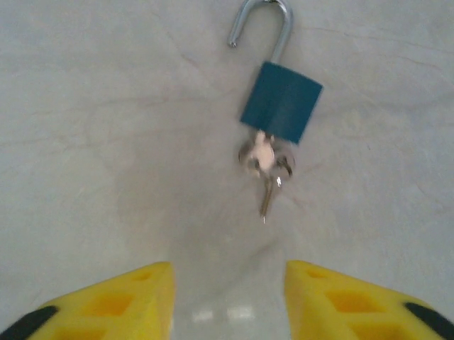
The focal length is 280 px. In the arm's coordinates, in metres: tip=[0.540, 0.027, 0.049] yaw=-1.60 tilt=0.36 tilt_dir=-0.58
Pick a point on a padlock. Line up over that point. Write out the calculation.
Padlock: pixel (282, 100)
Where the gripper would land: (214, 241)
Gap right in the picture ≈ 0.024 m
Gap up in the picture ≈ 0.059 m
Picture right, in the arm's axes = (cos(yaw), sin(yaw)) = (cos(-1.60), sin(-1.60)) = (-0.029, -1.000)
Picture up, in the arm's axes = (-sin(yaw), cos(yaw)) = (1.000, -0.029)
Move = gap right × picture right + gap up × picture up = 0.024 × (-0.029, -1.000) + 0.059 × (1.000, -0.029) = (0.058, -0.026) m
Target = tip + move = (0.540, 0.027) + (0.058, -0.026) = (0.598, 0.001) m
Distance to move = √(0.058² + (-0.026)²) = 0.064 m
Lined up before moving (within 0.02 m)? 0.064 ≥ 0.02, so no
